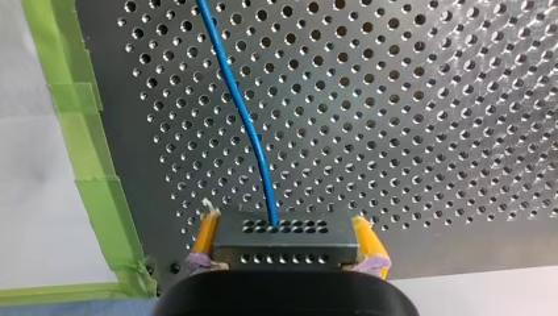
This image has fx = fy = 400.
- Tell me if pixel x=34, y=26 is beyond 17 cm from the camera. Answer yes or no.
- yes
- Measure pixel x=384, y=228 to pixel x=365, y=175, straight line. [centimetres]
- Best guess: 6.5 cm.
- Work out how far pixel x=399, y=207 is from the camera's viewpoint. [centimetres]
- Somewhere near 38.2 cm.
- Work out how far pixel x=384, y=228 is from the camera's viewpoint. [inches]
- Approximately 15.6 in.
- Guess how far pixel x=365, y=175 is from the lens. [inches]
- Roughly 14.5 in.
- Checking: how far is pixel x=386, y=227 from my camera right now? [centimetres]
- That's 39.6 cm.
